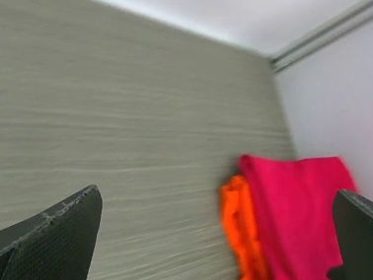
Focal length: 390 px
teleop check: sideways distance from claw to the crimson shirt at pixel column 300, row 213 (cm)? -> 9.6 centimetres right
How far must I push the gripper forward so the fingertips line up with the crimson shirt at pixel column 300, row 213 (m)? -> 0.176 metres
